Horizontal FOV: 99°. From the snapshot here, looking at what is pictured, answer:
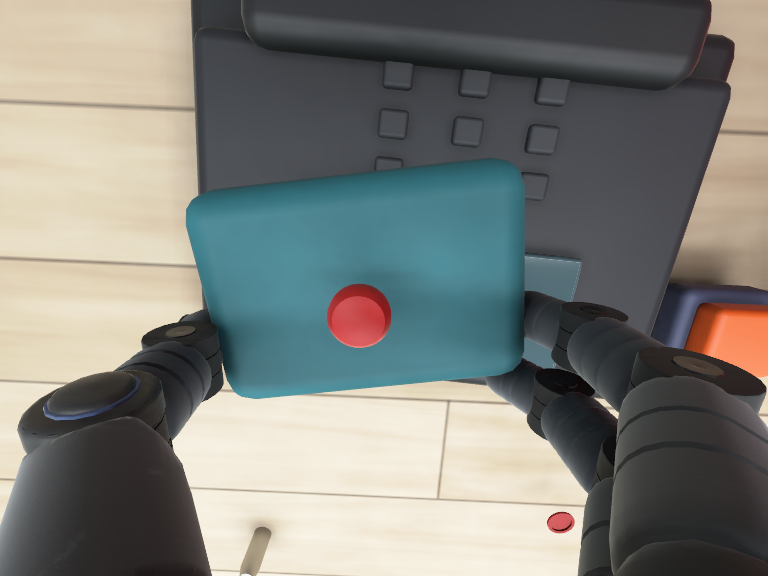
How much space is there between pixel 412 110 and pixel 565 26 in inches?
3.77

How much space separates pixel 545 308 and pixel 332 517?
0.420 metres

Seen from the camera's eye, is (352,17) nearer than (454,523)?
Yes

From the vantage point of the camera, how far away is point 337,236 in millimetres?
119

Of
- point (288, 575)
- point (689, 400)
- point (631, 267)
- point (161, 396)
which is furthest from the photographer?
point (288, 575)

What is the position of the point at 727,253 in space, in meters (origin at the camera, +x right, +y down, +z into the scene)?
(0.327, -0.033, 0.313)

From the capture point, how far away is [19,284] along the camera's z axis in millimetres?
333

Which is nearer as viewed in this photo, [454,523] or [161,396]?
[161,396]

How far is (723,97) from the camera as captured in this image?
0.211 m

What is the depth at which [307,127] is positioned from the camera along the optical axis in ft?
0.737

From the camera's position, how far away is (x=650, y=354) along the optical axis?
8.5cm

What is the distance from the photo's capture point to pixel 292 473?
1.299ft

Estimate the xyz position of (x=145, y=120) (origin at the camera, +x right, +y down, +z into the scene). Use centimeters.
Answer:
(-20.9, -14.7, 28.9)

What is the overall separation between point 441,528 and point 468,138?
0.450 m

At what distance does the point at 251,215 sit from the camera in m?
0.117

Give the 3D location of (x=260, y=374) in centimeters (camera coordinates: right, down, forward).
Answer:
(-5.0, 3.5, 13.4)

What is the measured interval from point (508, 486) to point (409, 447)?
0.132m

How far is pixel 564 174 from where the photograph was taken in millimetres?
226

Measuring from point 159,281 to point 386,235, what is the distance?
0.310 meters

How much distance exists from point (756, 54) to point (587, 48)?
206 millimetres

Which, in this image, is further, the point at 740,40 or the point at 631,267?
the point at 740,40

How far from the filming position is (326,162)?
0.230 meters

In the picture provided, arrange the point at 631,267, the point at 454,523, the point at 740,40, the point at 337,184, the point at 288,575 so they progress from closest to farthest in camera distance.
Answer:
the point at 337,184
the point at 631,267
the point at 740,40
the point at 454,523
the point at 288,575
